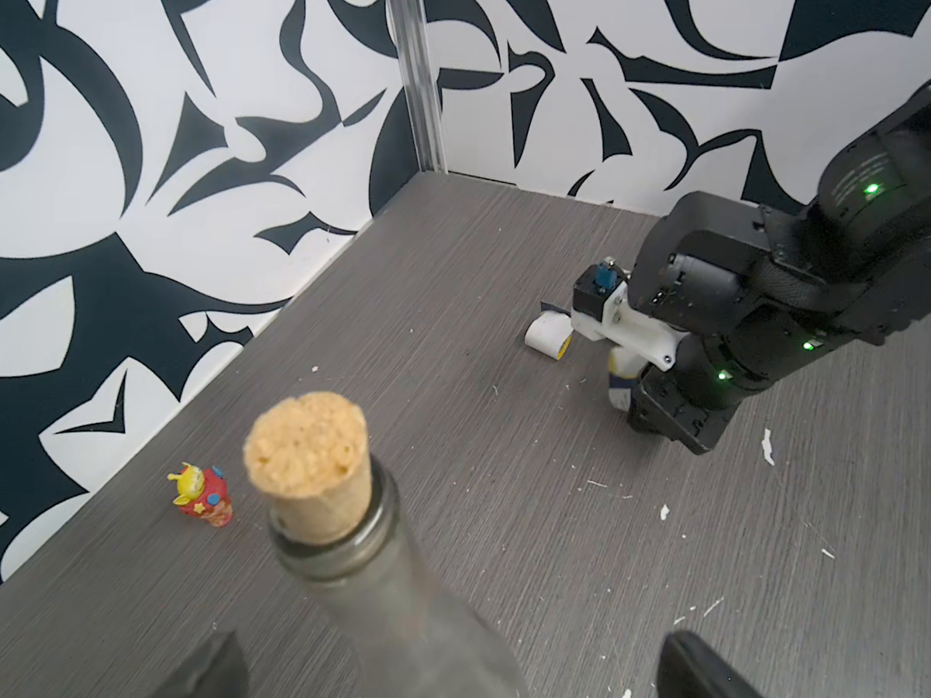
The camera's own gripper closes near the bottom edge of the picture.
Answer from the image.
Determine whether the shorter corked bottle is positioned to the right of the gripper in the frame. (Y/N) N
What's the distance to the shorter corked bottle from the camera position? Roughly 89mm from the viewpoint.
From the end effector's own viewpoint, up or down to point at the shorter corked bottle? Looks like up.
